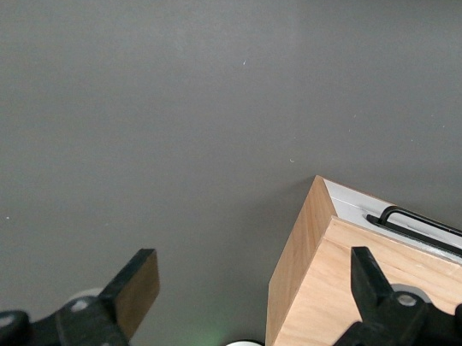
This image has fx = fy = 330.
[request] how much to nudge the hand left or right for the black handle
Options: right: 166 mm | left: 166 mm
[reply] right: 166 mm
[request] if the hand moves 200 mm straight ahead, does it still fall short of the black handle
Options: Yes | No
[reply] Yes
